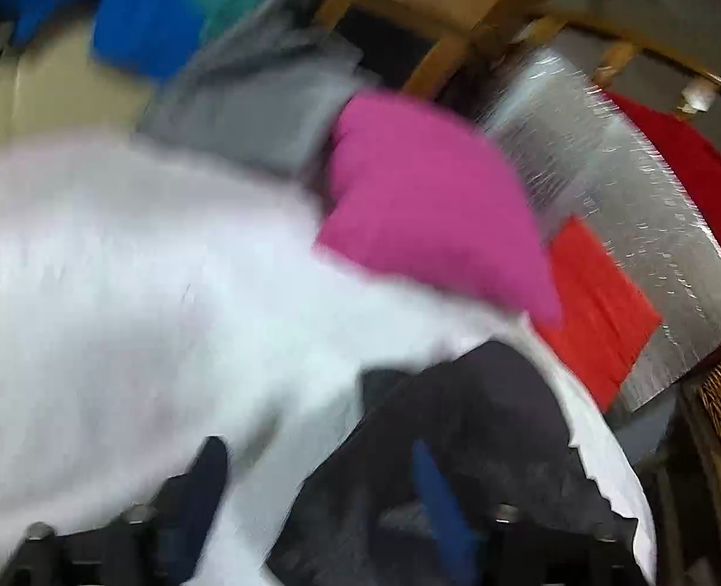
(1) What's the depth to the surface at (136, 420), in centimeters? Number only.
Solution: 17.7
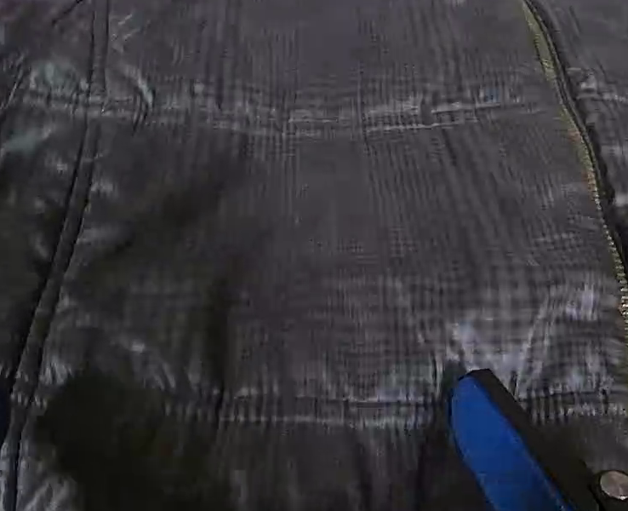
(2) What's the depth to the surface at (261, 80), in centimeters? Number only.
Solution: 16.8
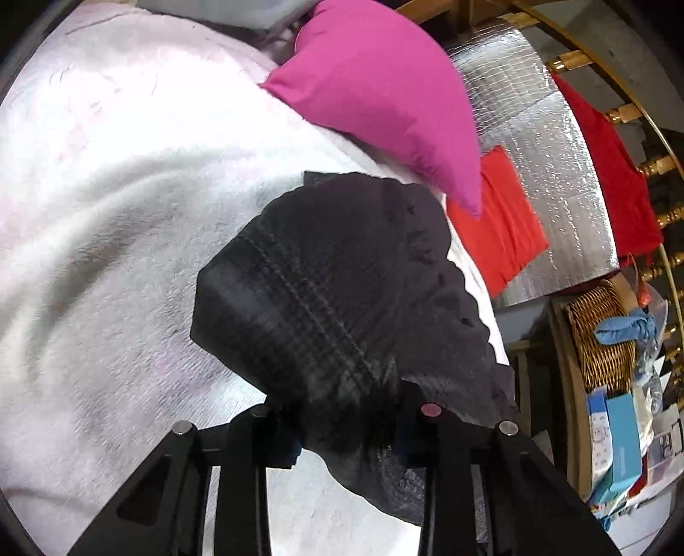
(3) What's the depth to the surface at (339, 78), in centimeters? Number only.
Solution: 21.6
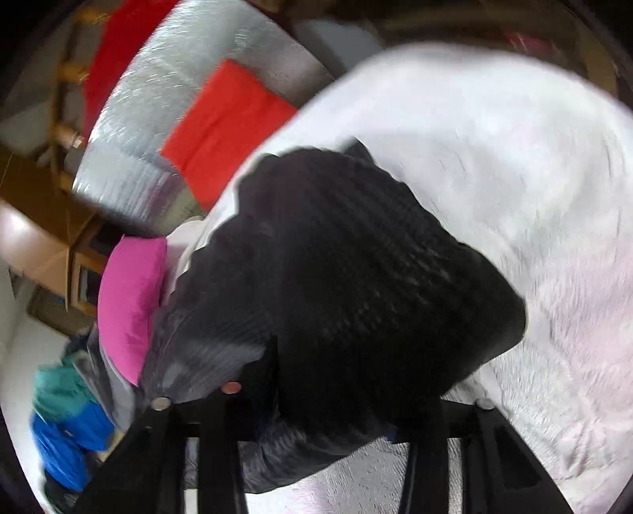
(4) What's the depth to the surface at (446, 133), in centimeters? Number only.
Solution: 14.4
